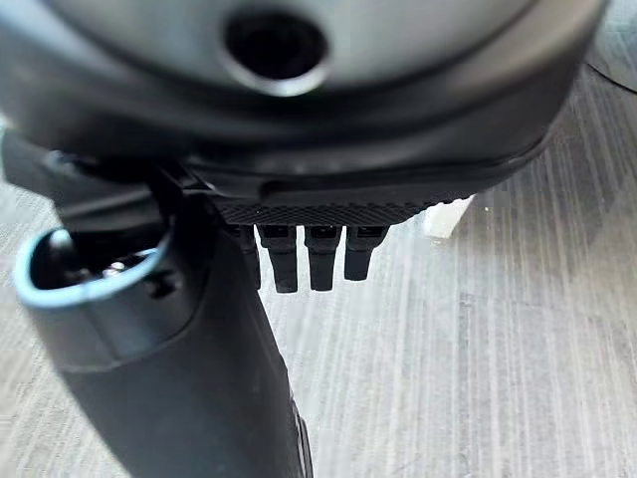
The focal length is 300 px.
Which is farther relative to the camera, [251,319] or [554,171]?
[554,171]

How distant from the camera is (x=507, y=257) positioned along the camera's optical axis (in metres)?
0.53

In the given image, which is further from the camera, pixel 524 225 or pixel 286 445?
pixel 524 225

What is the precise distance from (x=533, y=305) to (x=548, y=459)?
220 mm

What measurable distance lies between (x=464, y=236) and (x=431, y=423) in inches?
12.13

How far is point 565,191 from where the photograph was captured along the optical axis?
58.4 centimetres

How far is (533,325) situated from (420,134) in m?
0.56

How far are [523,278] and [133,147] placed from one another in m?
0.60

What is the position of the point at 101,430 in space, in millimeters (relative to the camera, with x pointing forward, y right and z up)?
(54, -39, -33)

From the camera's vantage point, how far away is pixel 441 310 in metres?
0.49

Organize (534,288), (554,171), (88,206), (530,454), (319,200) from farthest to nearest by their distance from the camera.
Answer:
(554,171), (534,288), (530,454), (319,200), (88,206)

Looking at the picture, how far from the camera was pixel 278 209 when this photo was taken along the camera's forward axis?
0.258ft

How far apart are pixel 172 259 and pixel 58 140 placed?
0.03 meters

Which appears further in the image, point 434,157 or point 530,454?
point 530,454

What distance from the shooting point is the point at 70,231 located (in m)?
0.05

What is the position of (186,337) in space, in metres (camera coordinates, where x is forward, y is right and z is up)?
(0.047, -0.021, -0.014)

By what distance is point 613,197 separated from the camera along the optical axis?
58.7cm

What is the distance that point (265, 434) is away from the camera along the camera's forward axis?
0.226 ft

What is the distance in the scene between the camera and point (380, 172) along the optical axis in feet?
0.21

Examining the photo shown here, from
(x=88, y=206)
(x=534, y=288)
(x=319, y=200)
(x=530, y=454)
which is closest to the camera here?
(x=88, y=206)

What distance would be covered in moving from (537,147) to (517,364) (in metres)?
0.51

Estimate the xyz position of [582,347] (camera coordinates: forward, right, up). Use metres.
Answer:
(0.478, 0.423, -0.156)

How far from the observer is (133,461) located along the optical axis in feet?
0.20
